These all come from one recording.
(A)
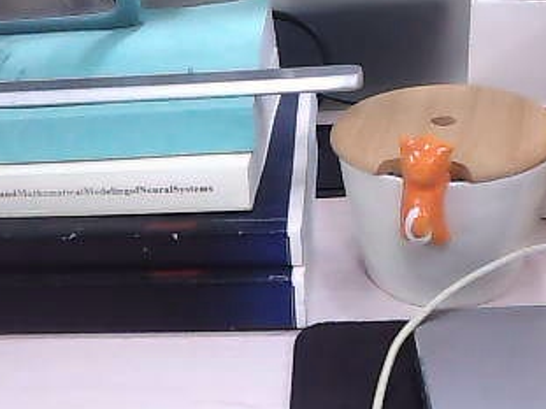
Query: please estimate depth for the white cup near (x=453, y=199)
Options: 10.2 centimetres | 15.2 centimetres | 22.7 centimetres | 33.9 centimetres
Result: 33.9 centimetres
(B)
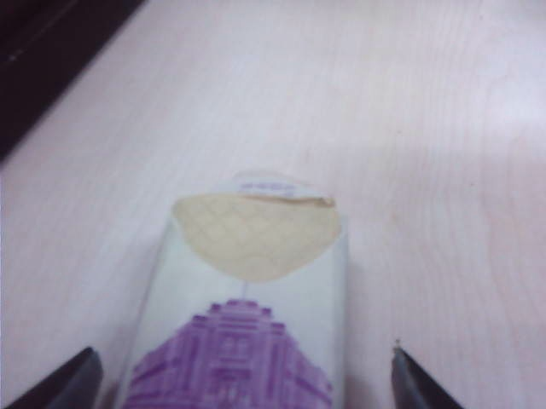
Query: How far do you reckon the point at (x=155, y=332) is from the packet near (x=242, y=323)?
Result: 2.0 centimetres.
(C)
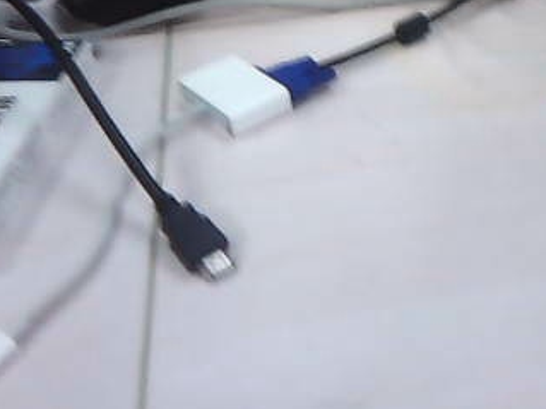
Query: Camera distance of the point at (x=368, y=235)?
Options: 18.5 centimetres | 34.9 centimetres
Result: 34.9 centimetres
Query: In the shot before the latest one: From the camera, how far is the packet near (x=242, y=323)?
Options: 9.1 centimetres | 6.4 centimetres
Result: 9.1 centimetres
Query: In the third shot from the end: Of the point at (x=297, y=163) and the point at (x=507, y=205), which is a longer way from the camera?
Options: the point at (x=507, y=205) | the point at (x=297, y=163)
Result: the point at (x=297, y=163)
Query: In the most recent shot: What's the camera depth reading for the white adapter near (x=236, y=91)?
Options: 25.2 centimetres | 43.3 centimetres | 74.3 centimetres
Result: 43.3 centimetres
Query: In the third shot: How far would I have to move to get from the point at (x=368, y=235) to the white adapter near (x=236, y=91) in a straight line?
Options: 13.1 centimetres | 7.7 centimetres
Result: 13.1 centimetres
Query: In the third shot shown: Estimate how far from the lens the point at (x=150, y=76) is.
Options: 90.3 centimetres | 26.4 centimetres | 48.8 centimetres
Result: 48.8 centimetres
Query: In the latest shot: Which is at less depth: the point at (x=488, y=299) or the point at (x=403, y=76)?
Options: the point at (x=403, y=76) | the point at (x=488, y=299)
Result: the point at (x=488, y=299)
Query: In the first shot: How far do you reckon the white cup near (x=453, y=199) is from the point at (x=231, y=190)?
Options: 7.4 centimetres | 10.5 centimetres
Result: 10.5 centimetres
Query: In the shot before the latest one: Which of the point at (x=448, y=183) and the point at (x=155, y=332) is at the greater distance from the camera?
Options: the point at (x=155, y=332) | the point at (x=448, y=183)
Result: the point at (x=448, y=183)
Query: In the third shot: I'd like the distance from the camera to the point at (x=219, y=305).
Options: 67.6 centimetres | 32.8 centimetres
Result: 32.8 centimetres
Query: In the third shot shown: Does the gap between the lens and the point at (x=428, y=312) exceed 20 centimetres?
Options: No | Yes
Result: Yes
